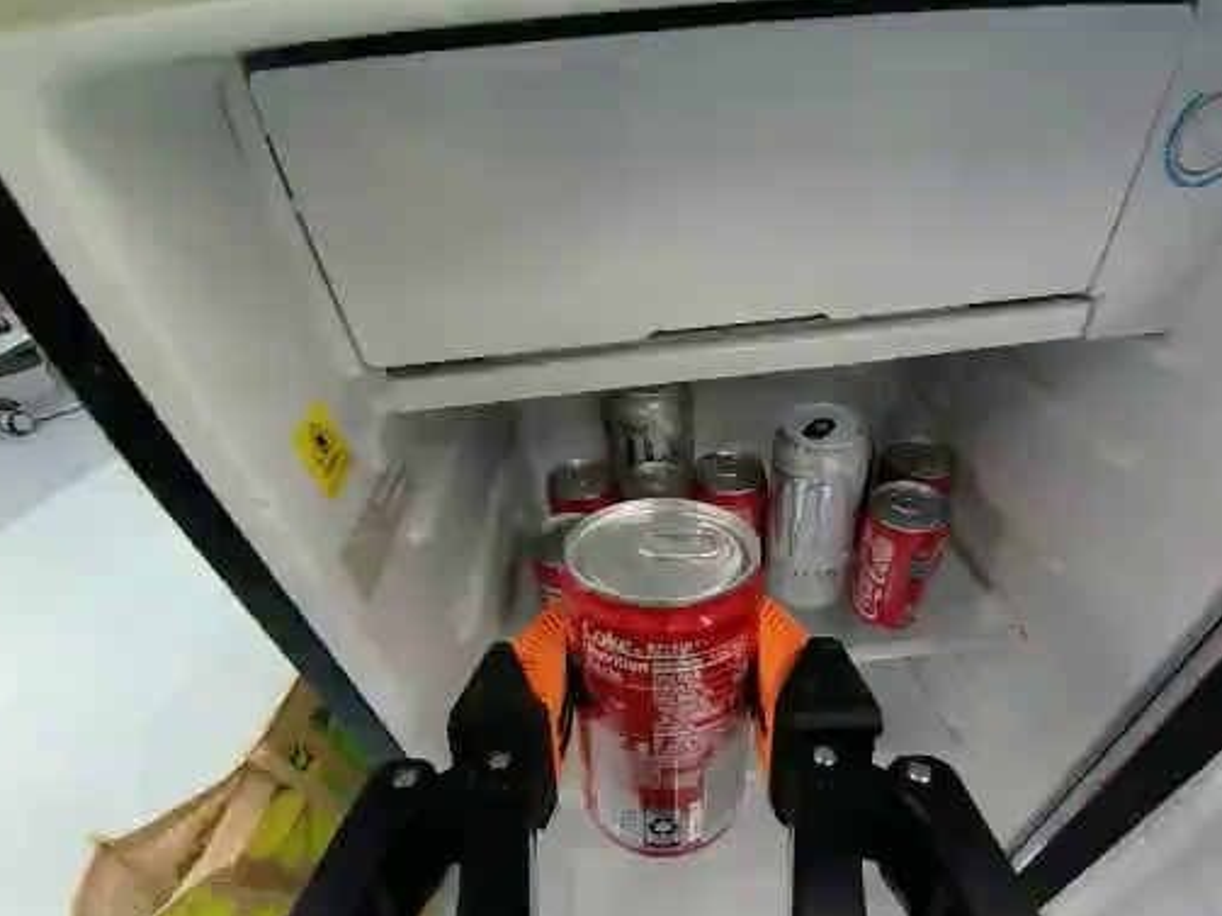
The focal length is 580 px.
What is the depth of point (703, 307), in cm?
24.9
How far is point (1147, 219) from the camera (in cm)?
24.4
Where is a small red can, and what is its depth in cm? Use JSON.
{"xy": [662, 739], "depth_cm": 16.2}
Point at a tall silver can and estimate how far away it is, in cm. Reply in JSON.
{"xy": [817, 506], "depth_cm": 39.6}
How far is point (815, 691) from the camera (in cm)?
13.9
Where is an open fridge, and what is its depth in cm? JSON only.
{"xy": [739, 183], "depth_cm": 21.5}
